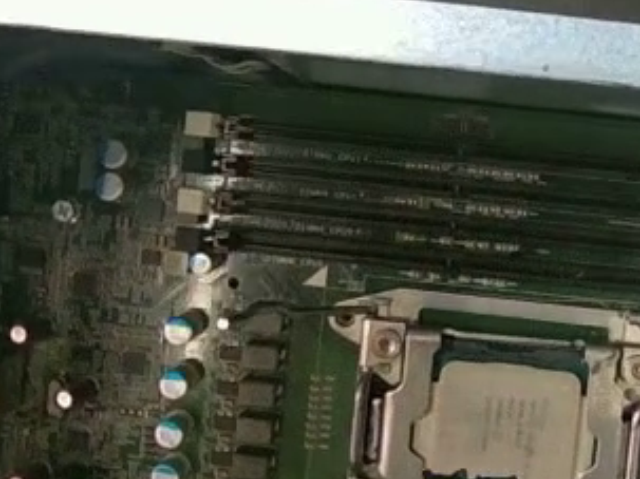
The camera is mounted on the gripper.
Measured from the camera, the farther of the spot at pixel <53, 467> and the spot at pixel <476, 5> is the spot at pixel <53, 467>.
The photo places the spot at pixel <138, 452> at a depth of two hundred fifty-four millimetres.
From the lens, the spot at pixel <372, 142> is about two hundred thirty-six millimetres away.
